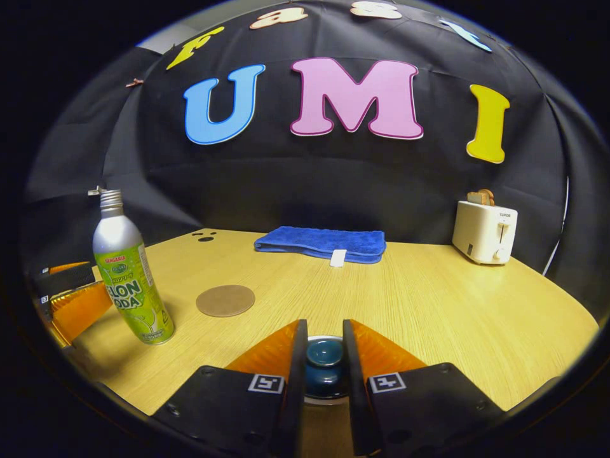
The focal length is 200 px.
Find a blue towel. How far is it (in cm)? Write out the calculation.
Location: (314, 242)
Edge pixels: (255, 241), (385, 248)
Apparent size = √((385 − 255)² + (248 − 241)²) = 130 px
Real size ≈ 38.2 cm
Depth = focal length × real size ÷ apparent size = 200 × 38.2 ÷ 130 = 58.8 cm
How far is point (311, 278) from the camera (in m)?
0.414
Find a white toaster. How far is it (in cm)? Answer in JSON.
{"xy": [484, 221], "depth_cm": 41.6}
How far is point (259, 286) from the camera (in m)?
0.360
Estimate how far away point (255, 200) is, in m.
0.673
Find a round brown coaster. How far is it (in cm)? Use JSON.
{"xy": [224, 301], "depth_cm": 29.1}
